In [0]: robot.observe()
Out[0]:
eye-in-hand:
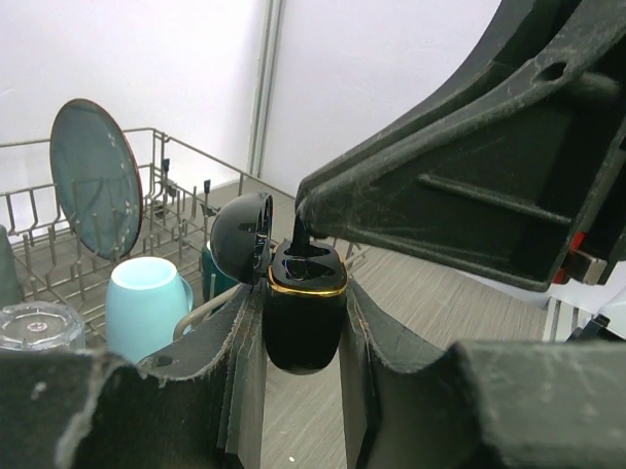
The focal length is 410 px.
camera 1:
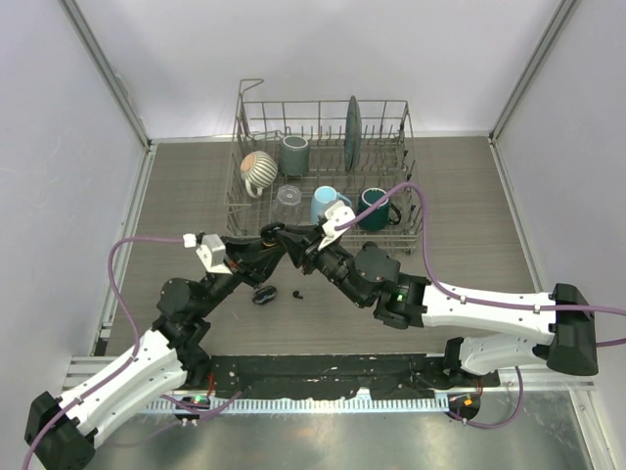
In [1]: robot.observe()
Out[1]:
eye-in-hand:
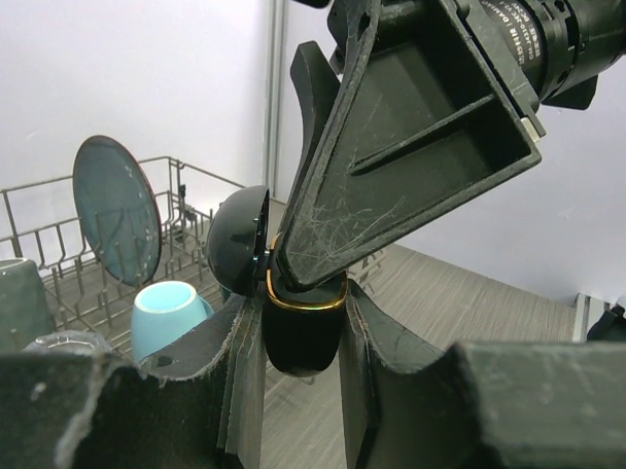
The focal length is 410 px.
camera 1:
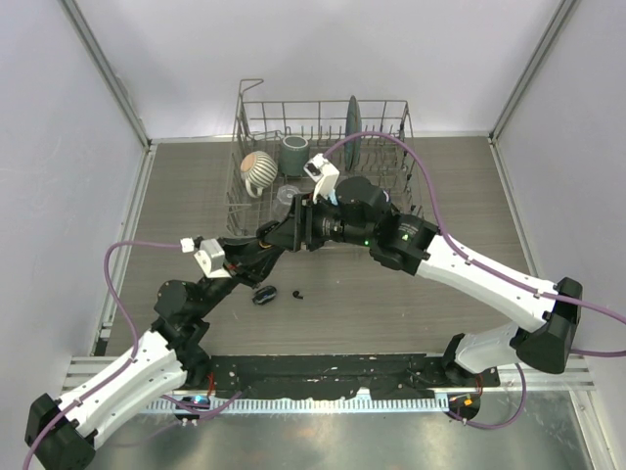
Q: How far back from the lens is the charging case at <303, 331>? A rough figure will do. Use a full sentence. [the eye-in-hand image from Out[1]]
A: Looking through the camera, the charging case at <303, 331> is about 10 cm away.
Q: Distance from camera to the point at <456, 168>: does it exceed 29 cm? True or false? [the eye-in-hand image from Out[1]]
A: false
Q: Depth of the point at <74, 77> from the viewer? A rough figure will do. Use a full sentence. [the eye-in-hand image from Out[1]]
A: The range from the camera to the point at <74, 77> is 60 cm.
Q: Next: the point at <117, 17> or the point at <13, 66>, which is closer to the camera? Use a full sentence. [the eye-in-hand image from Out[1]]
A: Of the point at <13, 66> and the point at <117, 17>, the one nearer the lens is the point at <13, 66>.
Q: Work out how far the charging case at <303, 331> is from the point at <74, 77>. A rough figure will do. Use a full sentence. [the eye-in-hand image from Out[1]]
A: The Euclidean distance from the charging case at <303, 331> to the point at <74, 77> measures 66 cm.
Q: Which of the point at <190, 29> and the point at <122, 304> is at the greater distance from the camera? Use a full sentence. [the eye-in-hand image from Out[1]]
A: Depth comparison of the point at <190, 29> and the point at <122, 304>: the farther is the point at <190, 29>.
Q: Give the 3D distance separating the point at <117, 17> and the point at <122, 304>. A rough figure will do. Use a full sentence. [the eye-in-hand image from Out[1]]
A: As the crow flies, the point at <117, 17> to the point at <122, 304> is 44 cm.
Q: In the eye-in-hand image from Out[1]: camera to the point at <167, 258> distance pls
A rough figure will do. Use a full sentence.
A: Looking through the camera, the point at <167, 258> is about 69 cm away.
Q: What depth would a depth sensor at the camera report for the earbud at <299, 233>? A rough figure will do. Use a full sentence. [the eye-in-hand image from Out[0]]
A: The estimated depth of the earbud at <299, 233> from the camera is 13 cm.
